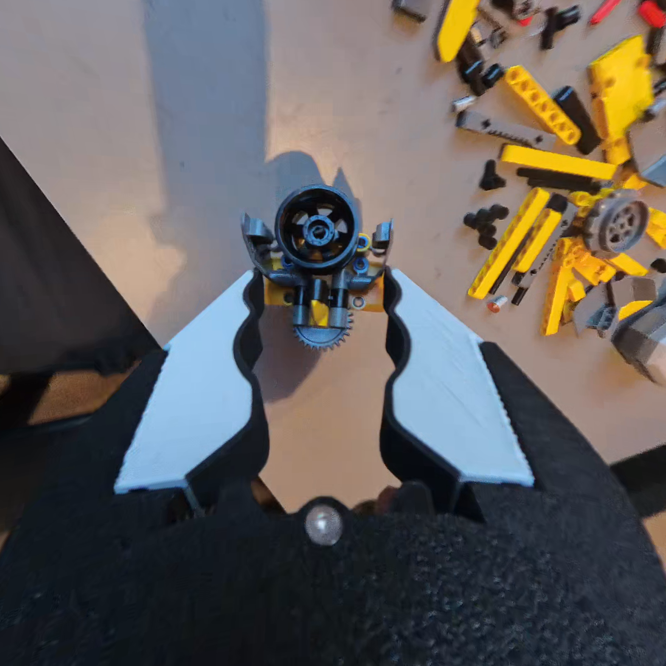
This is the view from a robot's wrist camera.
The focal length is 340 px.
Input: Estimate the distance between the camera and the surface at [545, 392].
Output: 291 millimetres
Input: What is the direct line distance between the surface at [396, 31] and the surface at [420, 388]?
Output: 162 millimetres
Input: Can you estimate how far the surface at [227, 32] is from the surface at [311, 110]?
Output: 45 millimetres
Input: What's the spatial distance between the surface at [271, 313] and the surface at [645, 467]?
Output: 450 millimetres
